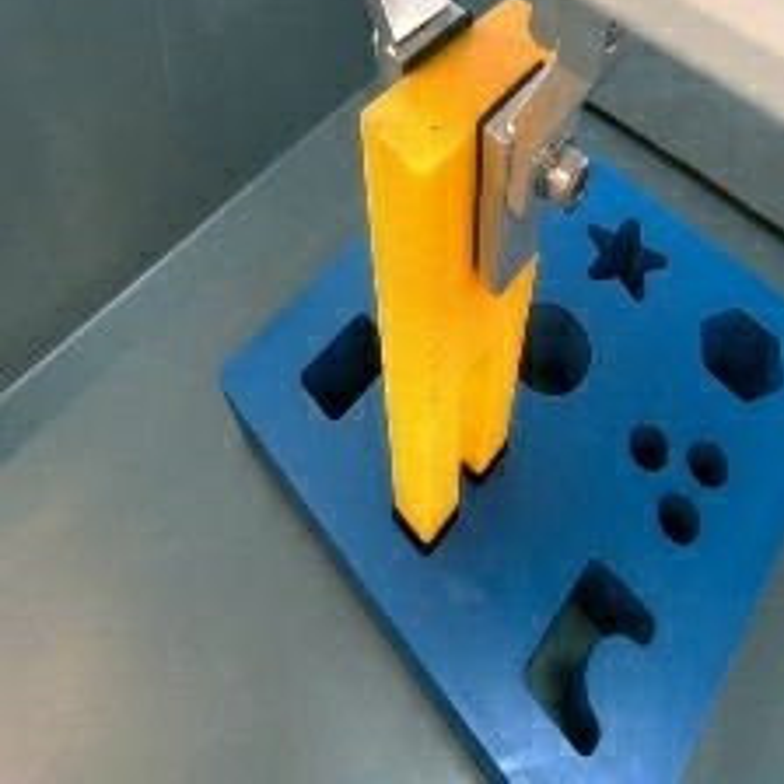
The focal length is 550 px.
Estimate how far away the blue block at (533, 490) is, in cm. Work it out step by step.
Physical size: about 23.3 cm
Edges: (390, 634), (752, 273)
Size in the image = sqrt((752 - 390)^2 + (634 - 273)^2) = 511 px
Distance = focal length * physical size / size in the image = 550 * 23.3 / 511 = 25.1 cm
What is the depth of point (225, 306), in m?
0.347
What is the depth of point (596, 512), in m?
0.235
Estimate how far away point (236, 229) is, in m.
0.376
